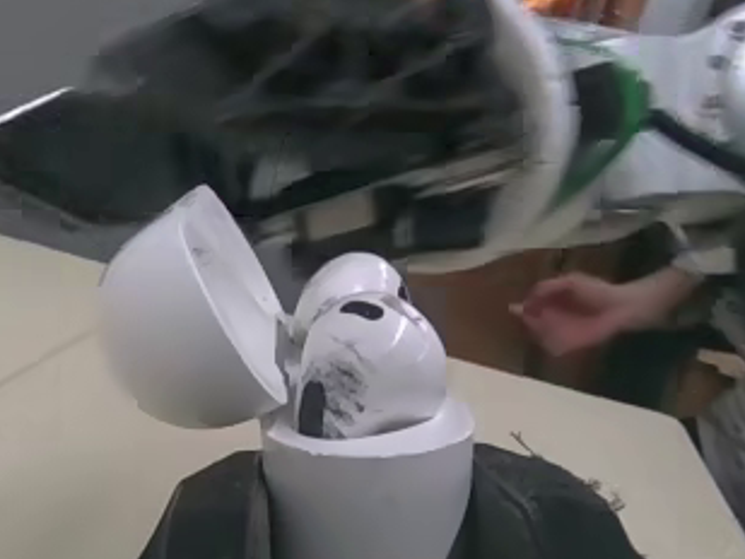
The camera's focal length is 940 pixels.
Side to side, the width of the lid is about 2 cm.
